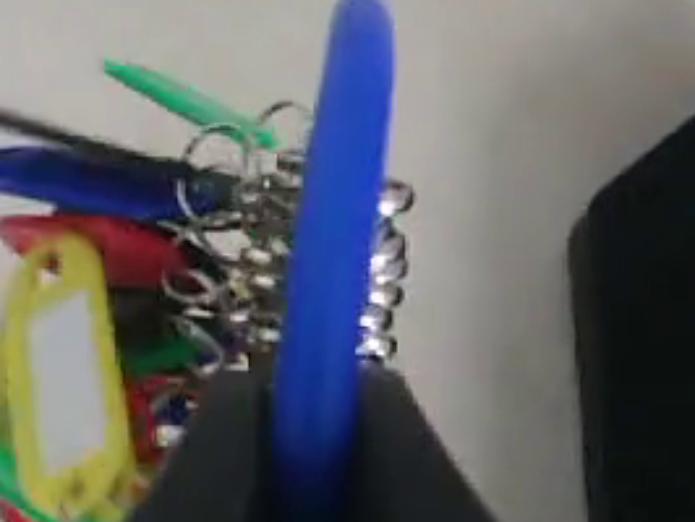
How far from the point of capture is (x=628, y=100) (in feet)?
1.640

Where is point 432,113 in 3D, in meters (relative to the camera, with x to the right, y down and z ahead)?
(0.032, -0.056, 0.486)

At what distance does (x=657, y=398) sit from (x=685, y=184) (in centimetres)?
8.1

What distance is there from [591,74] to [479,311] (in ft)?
0.365

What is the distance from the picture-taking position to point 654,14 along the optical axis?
51.6 centimetres

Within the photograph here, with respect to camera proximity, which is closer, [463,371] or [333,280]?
[333,280]

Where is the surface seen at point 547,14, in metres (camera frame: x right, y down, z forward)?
(0.080, -0.098, 0.509)

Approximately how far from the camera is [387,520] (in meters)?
0.093

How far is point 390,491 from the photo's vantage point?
0.315 ft

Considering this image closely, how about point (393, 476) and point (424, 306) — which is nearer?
point (393, 476)

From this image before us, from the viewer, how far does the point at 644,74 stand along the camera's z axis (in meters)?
0.505

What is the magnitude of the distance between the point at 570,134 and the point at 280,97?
112mm

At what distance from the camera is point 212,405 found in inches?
4.25

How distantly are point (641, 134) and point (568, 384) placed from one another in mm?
106

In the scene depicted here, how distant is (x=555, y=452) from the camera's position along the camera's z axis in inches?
17.52

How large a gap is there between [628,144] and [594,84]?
2.8 cm

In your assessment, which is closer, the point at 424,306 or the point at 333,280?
the point at 333,280

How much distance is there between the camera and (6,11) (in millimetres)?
474

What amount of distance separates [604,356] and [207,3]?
19.7 cm

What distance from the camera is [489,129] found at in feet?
1.597

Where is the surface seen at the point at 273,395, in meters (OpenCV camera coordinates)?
(-0.006, 0.011, 0.110)
